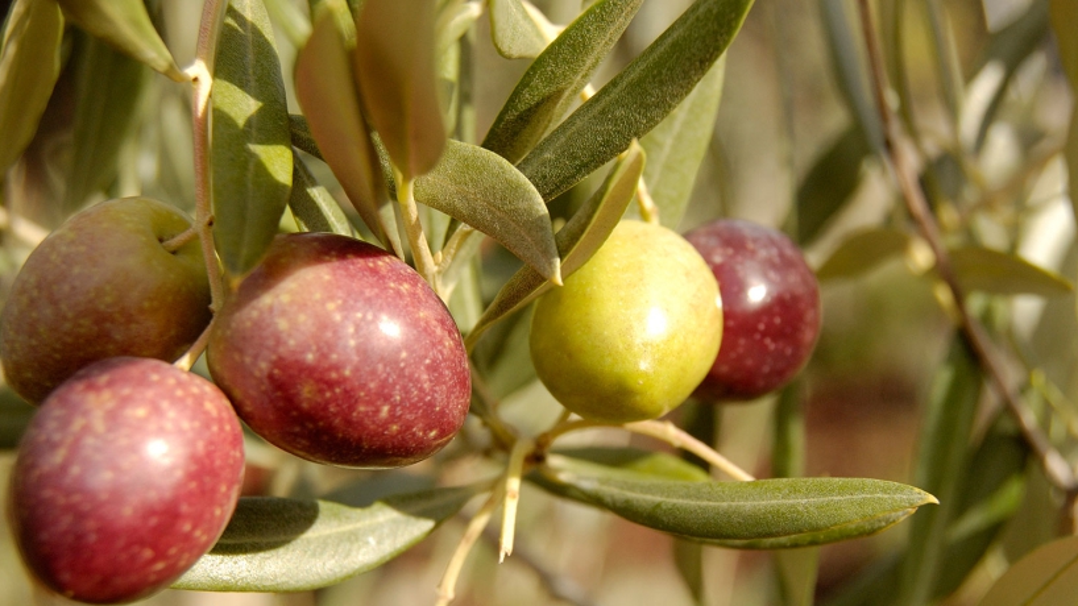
1. How long is the cluster of olives at its longest point, in m? No need to be exact. Return JSON.
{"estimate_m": 0.06}
2. What does the olive with speckles at 341,355 measure across, in m? No need to be exact. Return JSON.
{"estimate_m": 0.02}
3. depth from camera for the green olive at 630,328
Answer in m. No need to be exact. Return JSON.
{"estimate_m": 0.11}
